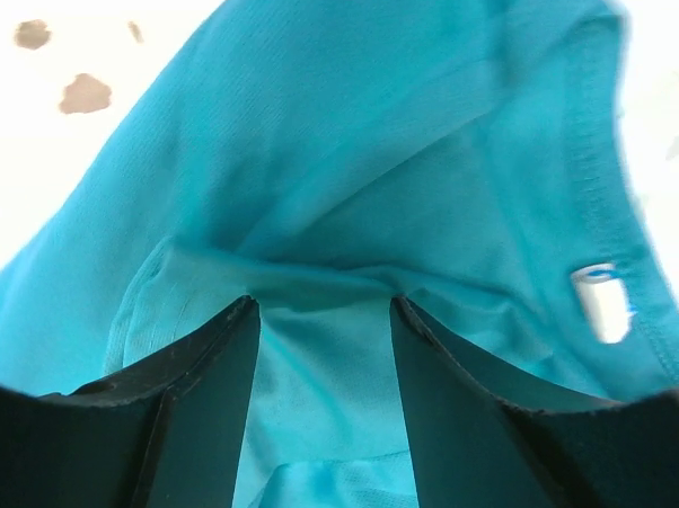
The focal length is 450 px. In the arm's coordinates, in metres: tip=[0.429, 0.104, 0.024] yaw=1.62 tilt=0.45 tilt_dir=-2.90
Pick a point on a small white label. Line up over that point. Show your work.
Small white label: pixel (597, 283)
Going straight down, the gripper lands at: (323, 302)
Gap right in the picture ≈ 0.090 m
Gap up in the picture ≈ 0.009 m
Picture right, in the arm's axes = (cos(yaw), sin(yaw)) = (cos(1.62), sin(1.62)) = (-0.049, 0.999)
Picture up, in the arm's axes = (-sin(yaw), cos(yaw)) = (-0.999, -0.049)
Move = gap right × picture right + gap up × picture up = 0.090 × (-0.049, 0.999) + 0.009 × (-0.999, -0.049) = (-0.013, 0.089) m
Goal = tip + move = (0.429, 0.104) + (-0.013, 0.089) = (0.416, 0.193) m
Length of the move = √((-0.013)² + 0.089²) = 0.090 m
Lined up before the move (within 0.02 m)? 0.090 ≥ 0.02, so no
